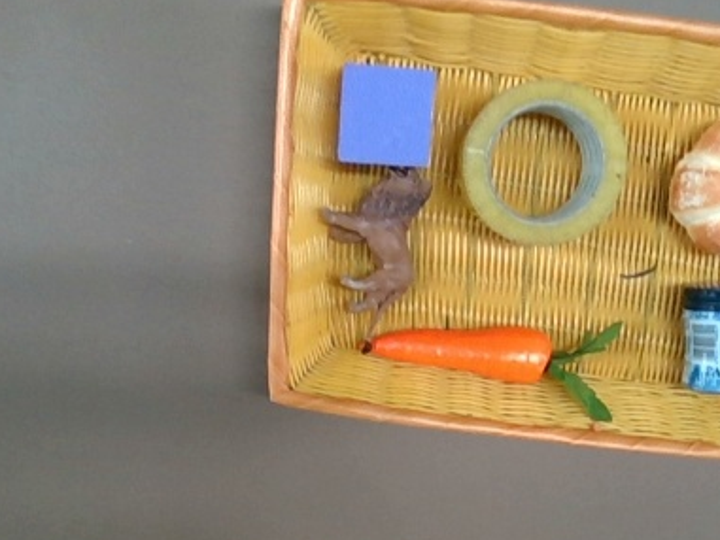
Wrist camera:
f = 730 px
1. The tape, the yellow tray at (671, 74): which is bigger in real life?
The yellow tray.
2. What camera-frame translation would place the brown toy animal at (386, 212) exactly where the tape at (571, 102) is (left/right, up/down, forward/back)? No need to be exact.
Right by 5 inches, up by 3 inches, back by 1 inch.
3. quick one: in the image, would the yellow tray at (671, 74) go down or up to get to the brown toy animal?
Down.
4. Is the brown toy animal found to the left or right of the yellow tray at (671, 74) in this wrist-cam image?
Left.
